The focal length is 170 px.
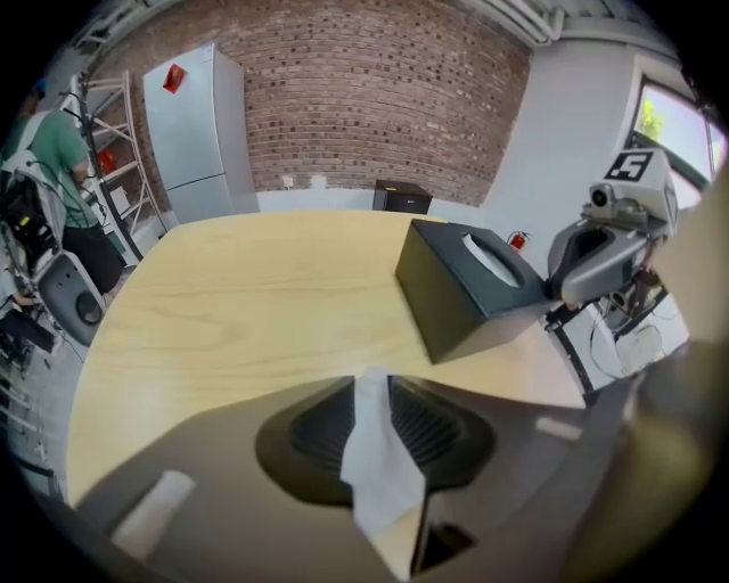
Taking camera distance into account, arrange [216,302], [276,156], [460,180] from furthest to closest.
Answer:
[460,180] > [276,156] > [216,302]

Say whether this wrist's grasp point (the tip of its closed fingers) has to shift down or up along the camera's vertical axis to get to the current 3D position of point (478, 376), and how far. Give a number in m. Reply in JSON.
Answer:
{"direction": "down", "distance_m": 0.026}

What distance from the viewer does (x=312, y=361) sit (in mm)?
128

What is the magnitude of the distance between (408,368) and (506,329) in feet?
0.285

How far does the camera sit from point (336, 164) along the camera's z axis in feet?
4.501

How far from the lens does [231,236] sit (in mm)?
226

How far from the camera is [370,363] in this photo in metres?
0.134

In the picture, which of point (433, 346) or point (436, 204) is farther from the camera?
point (436, 204)

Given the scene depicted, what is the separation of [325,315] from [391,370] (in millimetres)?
77

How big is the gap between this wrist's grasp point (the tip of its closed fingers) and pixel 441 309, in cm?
6.2

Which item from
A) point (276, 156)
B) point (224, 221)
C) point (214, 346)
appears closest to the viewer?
point (214, 346)

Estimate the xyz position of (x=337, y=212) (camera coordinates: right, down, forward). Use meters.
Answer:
(-0.063, -0.154, 0.314)

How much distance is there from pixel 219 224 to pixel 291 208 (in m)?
1.612

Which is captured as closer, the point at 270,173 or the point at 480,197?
the point at 270,173

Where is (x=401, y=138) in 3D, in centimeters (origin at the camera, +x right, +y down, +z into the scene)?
(28.6, -141.6, 126.4)

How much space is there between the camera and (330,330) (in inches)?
5.86

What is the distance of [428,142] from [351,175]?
83.1 cm

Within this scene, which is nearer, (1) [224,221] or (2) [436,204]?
(1) [224,221]

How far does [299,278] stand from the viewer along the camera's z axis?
0.608 ft

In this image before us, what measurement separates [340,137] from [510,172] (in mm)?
1867

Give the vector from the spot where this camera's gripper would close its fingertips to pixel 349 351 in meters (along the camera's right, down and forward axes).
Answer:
(-0.026, -0.003, 0.029)

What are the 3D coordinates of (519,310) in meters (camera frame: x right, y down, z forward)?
(0.102, 0.013, 0.096)

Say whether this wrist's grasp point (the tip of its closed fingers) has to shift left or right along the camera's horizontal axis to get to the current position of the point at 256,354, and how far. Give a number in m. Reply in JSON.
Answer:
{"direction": "left", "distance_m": 0.102}

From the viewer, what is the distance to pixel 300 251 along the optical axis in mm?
219

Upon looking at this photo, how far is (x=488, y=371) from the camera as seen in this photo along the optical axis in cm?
14.0

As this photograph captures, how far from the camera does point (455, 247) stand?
13.3 centimetres

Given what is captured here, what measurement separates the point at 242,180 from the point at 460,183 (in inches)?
86.14
